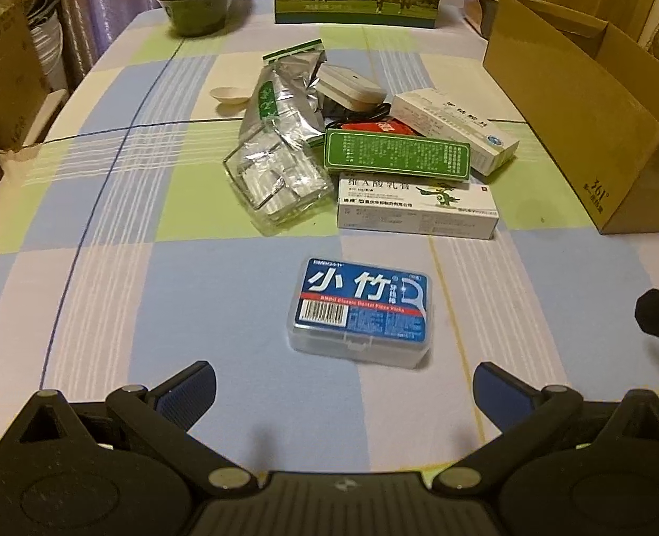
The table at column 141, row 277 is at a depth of 27 centimeters.
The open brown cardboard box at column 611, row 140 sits 28 centimeters from the camera.
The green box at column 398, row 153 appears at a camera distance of 29 centimeters.
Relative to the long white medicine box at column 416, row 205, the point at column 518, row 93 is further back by 14 centimeters.
